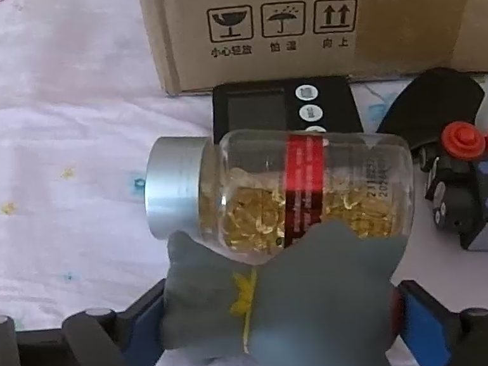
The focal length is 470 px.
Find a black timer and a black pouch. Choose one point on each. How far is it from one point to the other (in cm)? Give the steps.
Black timer: pixel (289, 113), depth ≈ 22.0 cm
Black pouch: pixel (438, 97), depth ≈ 22.5 cm
Difference in the image plane ≈ 7.5 cm
Depth difference = 22.5 − 22.0 = 0.5 cm
Distance = √(difference in the image plane² + depth difference²) = √(7.5² + 0.5²) = 7.5 cm
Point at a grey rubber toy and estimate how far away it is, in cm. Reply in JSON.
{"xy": [289, 315], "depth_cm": 12.5}
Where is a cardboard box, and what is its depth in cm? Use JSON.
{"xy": [378, 18], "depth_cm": 21.2}
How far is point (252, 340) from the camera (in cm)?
12.5
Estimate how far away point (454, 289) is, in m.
0.17
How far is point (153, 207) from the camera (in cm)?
15.7
